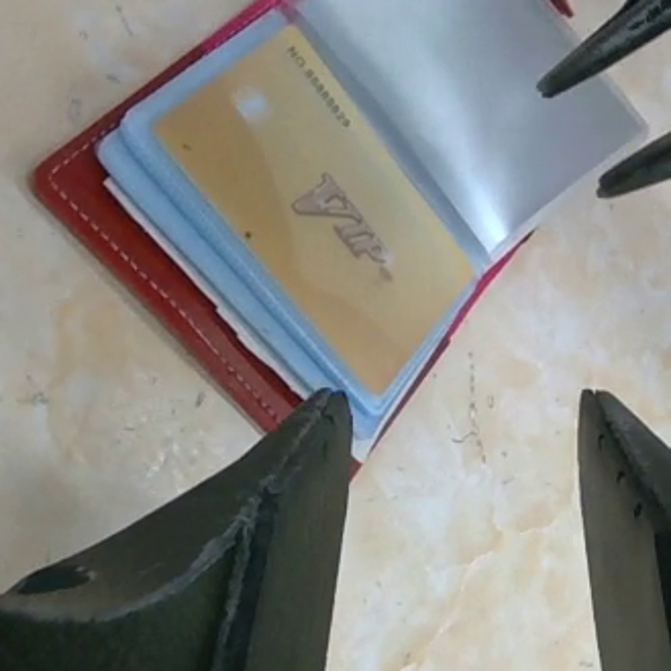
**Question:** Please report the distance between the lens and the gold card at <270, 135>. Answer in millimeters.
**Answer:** 218 millimeters, roughly.

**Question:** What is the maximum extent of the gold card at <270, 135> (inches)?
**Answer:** Looks like 3.3 inches.

